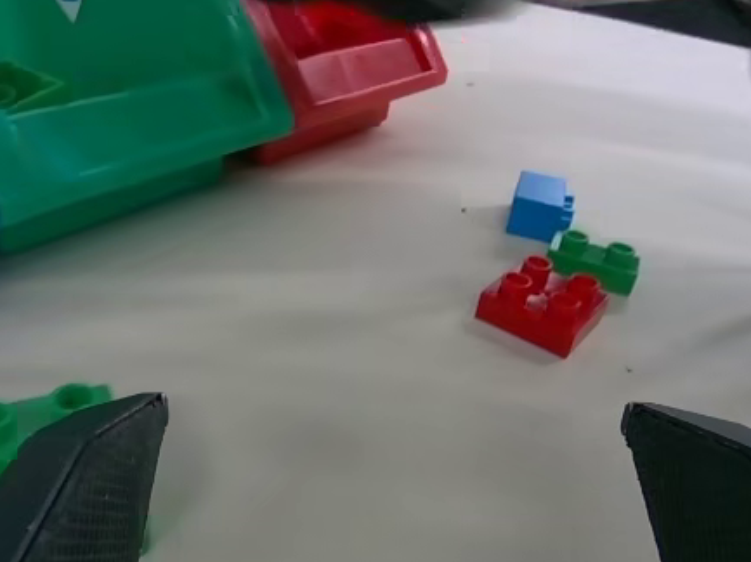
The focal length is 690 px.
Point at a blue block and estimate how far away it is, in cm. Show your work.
Pixel: (542, 212)
Endpoints: (514, 201), (573, 215)
Apparent size = √((573 − 514)² + (215 − 201)²) = 61 px
Physical size ≈ 2.4 cm
Depth = focal length × physical size ÷ apparent size = 690 × 2.4 ÷ 61 = 27.1 cm
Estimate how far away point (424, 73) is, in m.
0.33
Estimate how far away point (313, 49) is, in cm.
27.8
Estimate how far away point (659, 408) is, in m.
0.10
